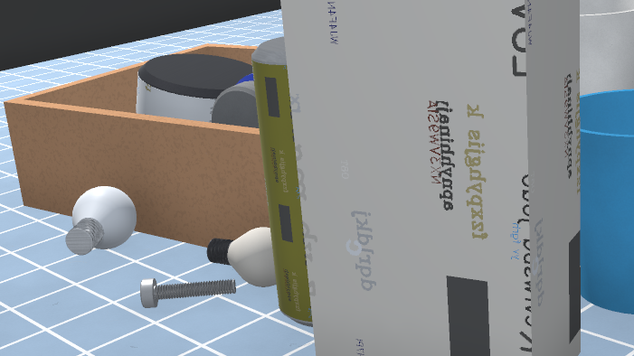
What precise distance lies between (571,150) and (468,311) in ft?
0.248

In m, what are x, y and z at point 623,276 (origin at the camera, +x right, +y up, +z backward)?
(0.140, -0.045, -0.455)

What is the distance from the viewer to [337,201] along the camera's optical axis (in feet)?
1.303

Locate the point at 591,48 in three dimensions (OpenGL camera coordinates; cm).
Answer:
(17.1, 8.1, -62.5)

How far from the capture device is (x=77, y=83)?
712mm

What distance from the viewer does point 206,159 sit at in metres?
0.568

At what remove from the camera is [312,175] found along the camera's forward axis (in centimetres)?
40.0

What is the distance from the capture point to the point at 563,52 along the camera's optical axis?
374 millimetres

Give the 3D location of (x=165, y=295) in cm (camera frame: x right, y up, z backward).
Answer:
(-7.8, -6.1, -51.3)

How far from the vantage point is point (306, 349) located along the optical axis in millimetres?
458

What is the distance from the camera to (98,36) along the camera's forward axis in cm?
129.0

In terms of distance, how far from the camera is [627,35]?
24.56 inches

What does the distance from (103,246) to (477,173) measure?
0.971ft

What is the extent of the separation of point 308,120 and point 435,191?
58 mm

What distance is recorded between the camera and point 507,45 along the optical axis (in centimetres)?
34.1
